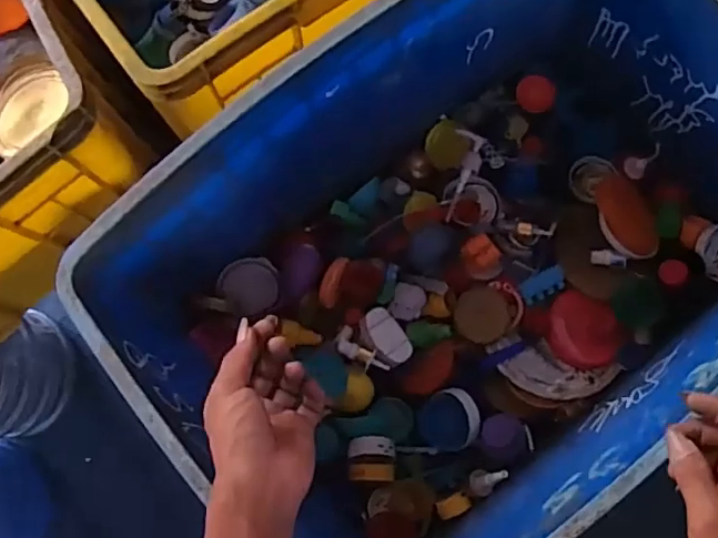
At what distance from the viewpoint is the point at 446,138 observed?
84.5 centimetres

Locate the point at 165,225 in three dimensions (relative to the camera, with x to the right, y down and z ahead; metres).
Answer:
(-0.167, -0.041, 0.575)

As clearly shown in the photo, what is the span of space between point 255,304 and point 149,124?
31.8 centimetres

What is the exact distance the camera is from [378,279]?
784 millimetres

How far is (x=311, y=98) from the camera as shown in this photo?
1.929ft

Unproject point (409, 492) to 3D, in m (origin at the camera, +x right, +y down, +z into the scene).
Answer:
(0.057, 0.257, 0.757)

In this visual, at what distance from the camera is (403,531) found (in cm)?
71.1

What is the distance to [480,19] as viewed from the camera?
67.1 cm

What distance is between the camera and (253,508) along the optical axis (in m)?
0.396

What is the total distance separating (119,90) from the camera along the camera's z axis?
2.757 ft

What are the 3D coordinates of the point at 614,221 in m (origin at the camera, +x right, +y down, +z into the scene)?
(0.295, -0.062, 0.757)

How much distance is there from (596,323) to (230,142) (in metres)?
0.468

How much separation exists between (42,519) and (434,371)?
38.44 inches

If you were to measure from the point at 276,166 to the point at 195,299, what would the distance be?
0.170 meters

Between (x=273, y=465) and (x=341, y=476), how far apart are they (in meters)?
0.410

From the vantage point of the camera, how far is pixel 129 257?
0.567m

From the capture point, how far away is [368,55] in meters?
0.588
